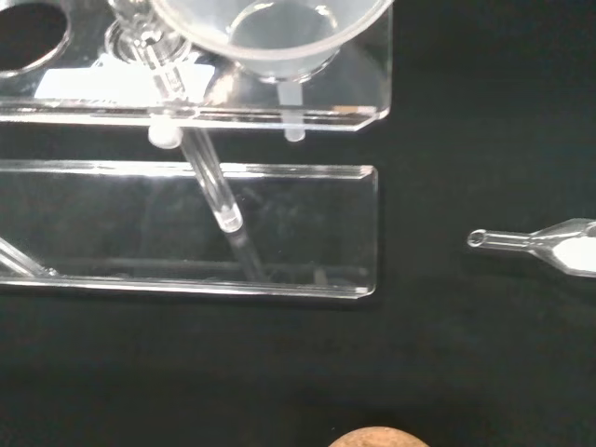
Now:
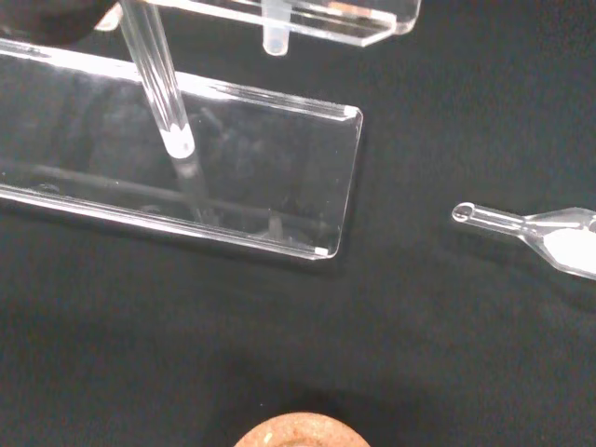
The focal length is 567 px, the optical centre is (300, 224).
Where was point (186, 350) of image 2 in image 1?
[261, 391]
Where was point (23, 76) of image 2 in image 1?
[97, 188]
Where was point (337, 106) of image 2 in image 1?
[354, 167]
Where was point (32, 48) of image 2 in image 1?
[100, 164]
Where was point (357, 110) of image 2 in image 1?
[371, 167]
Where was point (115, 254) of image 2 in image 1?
[190, 320]
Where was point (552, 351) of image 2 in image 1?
[579, 346]
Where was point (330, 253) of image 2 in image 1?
[369, 291]
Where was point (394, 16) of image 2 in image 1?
[373, 108]
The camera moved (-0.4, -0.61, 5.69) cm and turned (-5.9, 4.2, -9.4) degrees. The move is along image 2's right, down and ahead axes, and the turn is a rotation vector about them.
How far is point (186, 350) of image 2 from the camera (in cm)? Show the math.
In image 1: (261, 391)
Lens distortion: small
Without the rotation = (261, 391) rotated by (5.9, -4.2, 9.4) degrees = (199, 319)
Disparity in y = 319 - 350 = -31 px
Pixels from centre = 319 - 224 = 95 px
Depth = (focal length × move down - pixels from centre × move ahead) / disparity = (567 × (-0.61) - 95 × 5.69) / (-31) = (-345.87 - 540.55) / (-31) = -886.42 / (-31) = 28.6 cm
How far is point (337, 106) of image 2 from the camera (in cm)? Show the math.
In image 1: (354, 167)
Lens distortion: small
Without the rotation = (354, 167) rotated by (5.9, -4.2, 9.4) degrees = (326, 114)
Disparity in x = 326 - 337 = -11 px
Pixels from centre = 326 - 300 = 26 px
Depth = (focal length × move right - pixels from centre × move ahead) / disparity = (567 × (-0.4) - 26 × 5.69) / (-11) = (-226.8 - 147.94) / (-11) = -374.74 / (-11) = 34.1 cm
